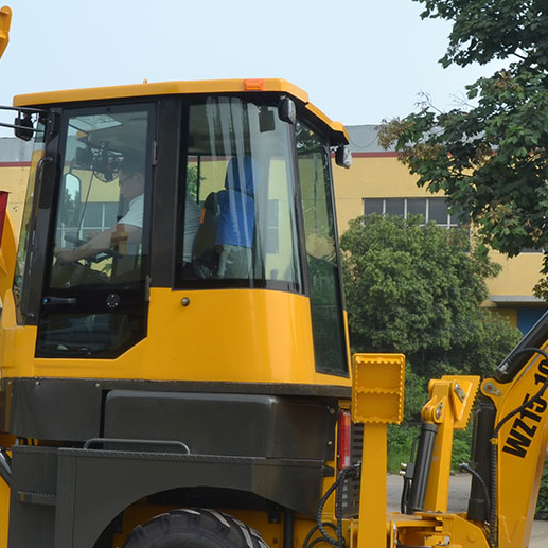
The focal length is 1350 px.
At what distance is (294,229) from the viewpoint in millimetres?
7392

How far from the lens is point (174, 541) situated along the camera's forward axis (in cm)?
687

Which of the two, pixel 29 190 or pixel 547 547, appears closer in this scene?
pixel 29 190

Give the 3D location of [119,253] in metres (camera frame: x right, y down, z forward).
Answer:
(-0.86, -0.11, 7.46)

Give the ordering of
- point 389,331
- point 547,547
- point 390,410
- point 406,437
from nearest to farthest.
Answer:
1. point 390,410
2. point 547,547
3. point 406,437
4. point 389,331

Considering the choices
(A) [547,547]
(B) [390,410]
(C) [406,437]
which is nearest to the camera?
(B) [390,410]

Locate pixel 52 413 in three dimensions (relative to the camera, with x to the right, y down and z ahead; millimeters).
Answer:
(-1231, 778, 7446)

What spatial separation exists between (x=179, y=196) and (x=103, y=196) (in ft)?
1.67

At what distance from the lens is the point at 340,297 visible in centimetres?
823

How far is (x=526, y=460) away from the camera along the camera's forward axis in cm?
743

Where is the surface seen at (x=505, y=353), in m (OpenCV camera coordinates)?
(5.79, 2.00, 34.16)

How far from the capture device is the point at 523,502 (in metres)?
7.37

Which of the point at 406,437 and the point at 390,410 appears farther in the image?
the point at 406,437

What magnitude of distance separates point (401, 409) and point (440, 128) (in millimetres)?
12061

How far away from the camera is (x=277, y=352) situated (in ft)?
23.3

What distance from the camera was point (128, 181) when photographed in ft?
24.7

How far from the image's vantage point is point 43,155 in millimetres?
7781

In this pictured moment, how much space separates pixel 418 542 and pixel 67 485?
1902mm

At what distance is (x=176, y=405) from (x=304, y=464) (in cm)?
75

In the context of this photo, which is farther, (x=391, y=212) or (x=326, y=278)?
(x=391, y=212)

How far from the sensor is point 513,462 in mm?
7434

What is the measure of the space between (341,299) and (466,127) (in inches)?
402

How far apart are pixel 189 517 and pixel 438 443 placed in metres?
1.44
